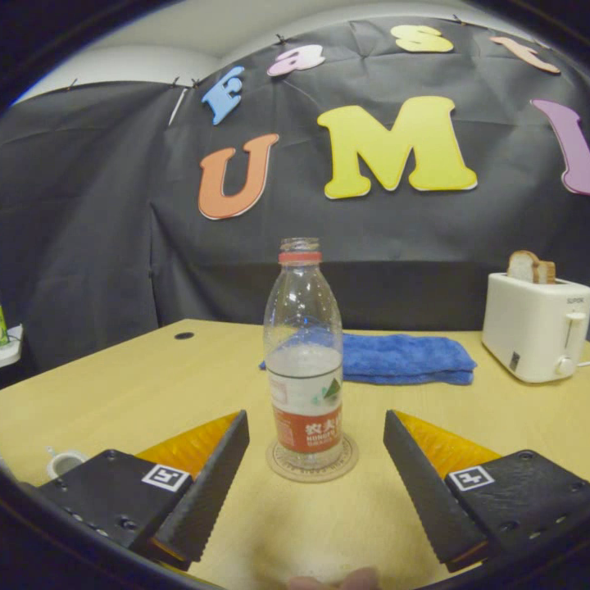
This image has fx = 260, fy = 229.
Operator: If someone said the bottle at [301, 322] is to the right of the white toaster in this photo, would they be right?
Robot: No.
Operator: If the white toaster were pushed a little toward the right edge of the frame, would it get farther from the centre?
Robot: Yes.
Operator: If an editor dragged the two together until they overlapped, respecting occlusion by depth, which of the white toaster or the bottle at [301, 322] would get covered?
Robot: The white toaster.
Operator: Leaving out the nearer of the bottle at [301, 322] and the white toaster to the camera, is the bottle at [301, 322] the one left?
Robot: No.
